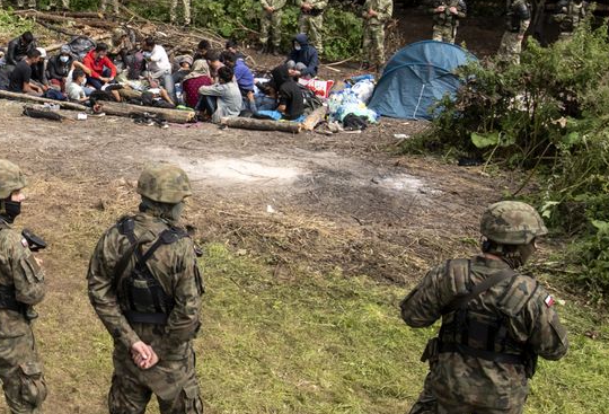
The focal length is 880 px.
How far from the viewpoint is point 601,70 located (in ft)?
34.3

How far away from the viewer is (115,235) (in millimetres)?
4404

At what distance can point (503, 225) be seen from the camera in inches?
169

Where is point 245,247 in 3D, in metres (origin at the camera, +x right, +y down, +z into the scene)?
(-0.57, 0.37, 8.47)

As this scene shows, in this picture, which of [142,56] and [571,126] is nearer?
[571,126]

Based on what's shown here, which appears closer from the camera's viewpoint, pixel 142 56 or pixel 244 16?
pixel 142 56

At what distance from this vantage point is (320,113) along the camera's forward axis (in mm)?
13187

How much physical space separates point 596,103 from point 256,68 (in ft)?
27.9

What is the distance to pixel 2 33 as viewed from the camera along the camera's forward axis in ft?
58.1

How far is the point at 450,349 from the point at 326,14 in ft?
52.1

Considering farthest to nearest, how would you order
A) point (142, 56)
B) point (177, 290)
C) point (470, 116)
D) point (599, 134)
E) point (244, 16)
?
point (244, 16) > point (142, 56) > point (470, 116) > point (599, 134) > point (177, 290)

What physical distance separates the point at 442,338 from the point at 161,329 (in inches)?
55.3

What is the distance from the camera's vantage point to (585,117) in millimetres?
10181

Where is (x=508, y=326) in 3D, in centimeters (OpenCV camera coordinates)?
(98, 57, 428)

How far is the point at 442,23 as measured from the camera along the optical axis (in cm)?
1663

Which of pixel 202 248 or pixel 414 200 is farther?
pixel 414 200

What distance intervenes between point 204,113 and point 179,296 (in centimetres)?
878

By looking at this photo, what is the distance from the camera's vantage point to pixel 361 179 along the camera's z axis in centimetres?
1048

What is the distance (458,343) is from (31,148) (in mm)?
7824

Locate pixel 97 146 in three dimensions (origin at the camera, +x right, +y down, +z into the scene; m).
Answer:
(-2.64, -0.79, 11.19)

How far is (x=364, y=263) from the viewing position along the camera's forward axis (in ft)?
27.3

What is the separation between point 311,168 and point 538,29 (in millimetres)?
10904

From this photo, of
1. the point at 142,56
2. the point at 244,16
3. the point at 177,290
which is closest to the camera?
the point at 177,290
